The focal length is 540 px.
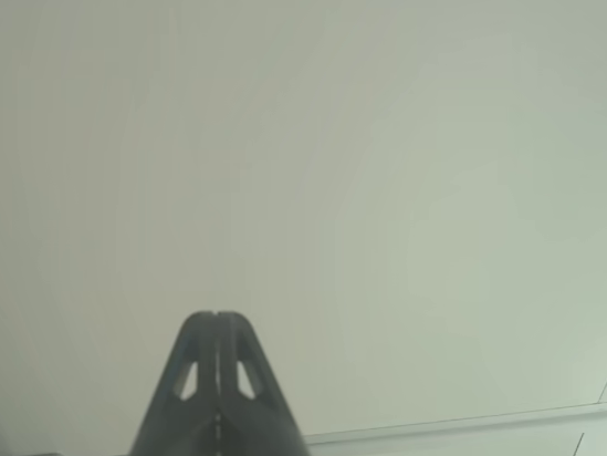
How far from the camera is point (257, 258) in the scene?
0.78 m

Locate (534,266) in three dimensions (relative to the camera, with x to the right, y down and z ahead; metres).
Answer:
(0.351, 0.061, 0.876)

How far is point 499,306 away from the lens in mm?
901

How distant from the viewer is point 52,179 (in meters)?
0.66

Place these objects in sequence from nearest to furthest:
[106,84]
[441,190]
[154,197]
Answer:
[106,84] < [154,197] < [441,190]

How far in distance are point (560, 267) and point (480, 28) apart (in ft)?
1.31

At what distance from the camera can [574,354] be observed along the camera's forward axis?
3.219ft

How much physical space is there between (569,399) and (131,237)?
0.85 meters

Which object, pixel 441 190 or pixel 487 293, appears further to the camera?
pixel 487 293

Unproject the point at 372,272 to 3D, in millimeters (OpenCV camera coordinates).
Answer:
(102, 68, 829)

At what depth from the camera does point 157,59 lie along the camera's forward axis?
62.2 centimetres

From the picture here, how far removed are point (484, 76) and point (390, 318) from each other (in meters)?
0.37

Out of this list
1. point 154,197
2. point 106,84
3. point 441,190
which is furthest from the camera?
point 441,190

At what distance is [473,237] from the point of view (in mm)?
830

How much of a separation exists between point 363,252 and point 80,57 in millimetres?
458

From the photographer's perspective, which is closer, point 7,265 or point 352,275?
point 7,265

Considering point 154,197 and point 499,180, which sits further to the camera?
point 499,180

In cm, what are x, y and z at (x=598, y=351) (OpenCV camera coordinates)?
(51.0, 21.6, 98.5)

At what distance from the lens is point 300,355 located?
2.890ft

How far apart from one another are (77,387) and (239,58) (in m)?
0.57

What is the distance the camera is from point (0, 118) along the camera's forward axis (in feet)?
2.00

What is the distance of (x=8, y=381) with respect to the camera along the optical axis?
786 mm

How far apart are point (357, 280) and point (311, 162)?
0.21 metres
